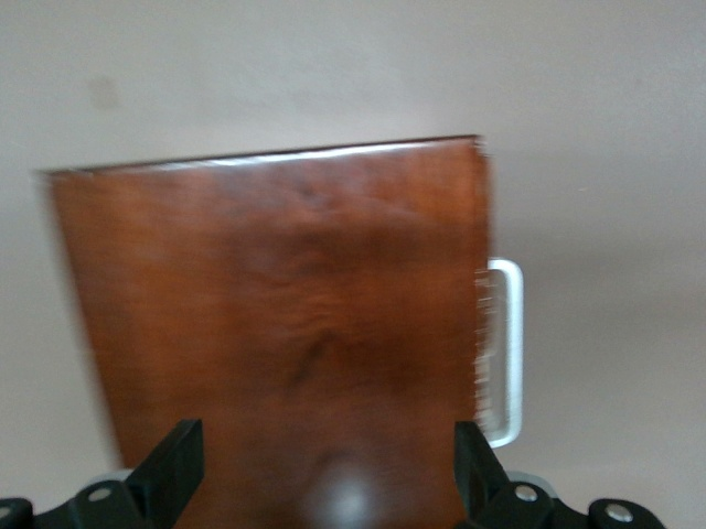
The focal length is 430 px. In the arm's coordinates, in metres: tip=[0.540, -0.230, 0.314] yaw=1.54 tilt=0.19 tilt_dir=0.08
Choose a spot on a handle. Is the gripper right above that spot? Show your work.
Handle: at (514, 353)
Going straight down, the gripper lands at: (335, 319)
Gap right in the picture ≈ 0.205 m
Gap up in the picture ≈ -0.139 m
Picture right, in the arm's axes = (cos(yaw), sin(yaw)) = (cos(1.54), sin(1.54)) = (0.031, 1.000)
Picture up, in the arm's axes = (-sin(yaw), cos(yaw)) = (-1.000, 0.031)
Move = gap right * picture right + gap up * picture up = 0.205 * (0.031, 1.000) + (-0.139) * (-1.000, 0.031) = (0.145, 0.201) m
Goal = tip + move = (0.540, -0.230) + (0.145, 0.201) = (0.685, -0.029) m
Length of the move = sqrt(0.145^2 + 0.201^2) = 0.248 m
Lined up (within 0.02 m)? 0.248 >= 0.02, so no
